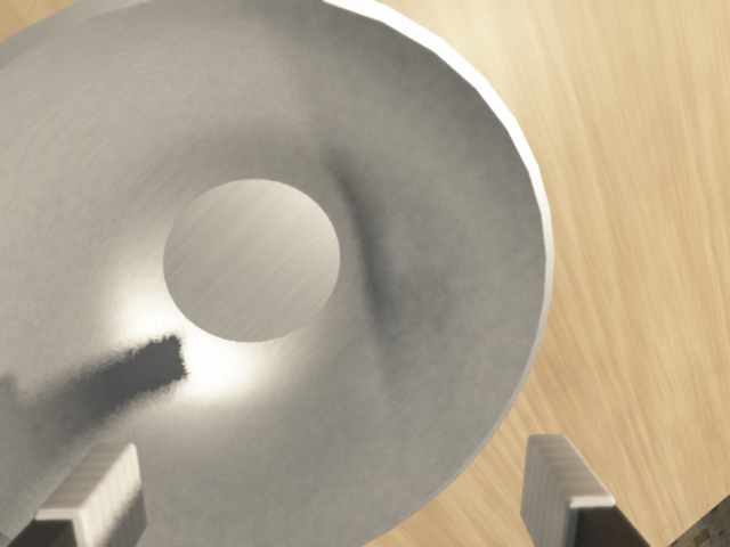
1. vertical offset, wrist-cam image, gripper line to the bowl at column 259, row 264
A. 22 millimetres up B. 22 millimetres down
A. 22 millimetres up
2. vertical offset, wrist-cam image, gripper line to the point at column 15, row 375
3 millimetres up
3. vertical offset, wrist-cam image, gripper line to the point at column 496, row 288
18 millimetres up
